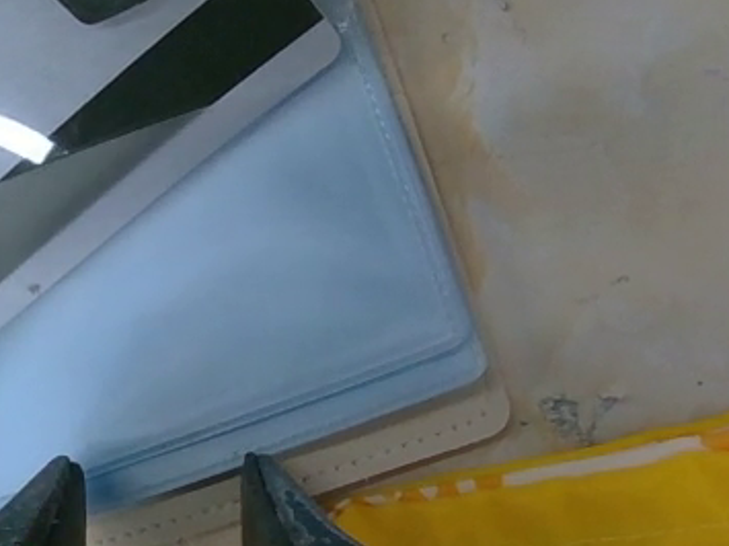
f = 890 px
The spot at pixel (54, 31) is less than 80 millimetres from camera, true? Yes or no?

no

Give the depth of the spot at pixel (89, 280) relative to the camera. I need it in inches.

5.5 inches

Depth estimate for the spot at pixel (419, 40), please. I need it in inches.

5.9 inches

